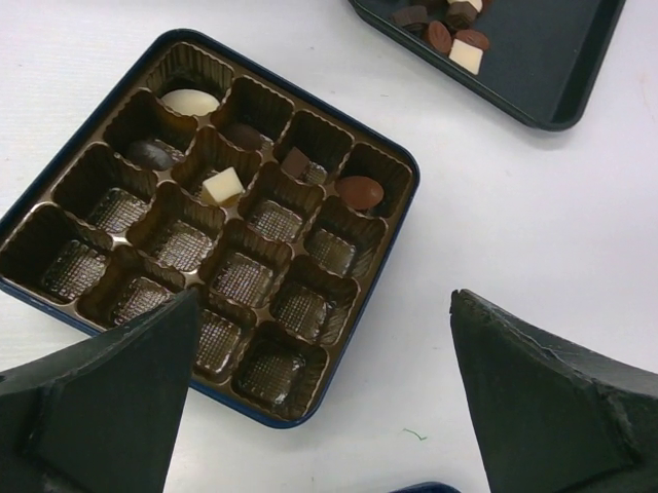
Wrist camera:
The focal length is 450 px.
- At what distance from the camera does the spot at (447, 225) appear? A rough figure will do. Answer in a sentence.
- The distance between the camera and the spot at (447, 225) comes out to 34 centimeters.
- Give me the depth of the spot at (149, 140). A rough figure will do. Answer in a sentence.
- The distance between the lens and the spot at (149, 140) is 29 centimeters.
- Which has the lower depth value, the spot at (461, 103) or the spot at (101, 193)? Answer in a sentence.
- Checking the spot at (461, 103) against the spot at (101, 193), the one with less depth is the spot at (101, 193).
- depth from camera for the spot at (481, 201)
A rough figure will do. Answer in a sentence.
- The spot at (481, 201) has a depth from the camera of 36 centimeters.
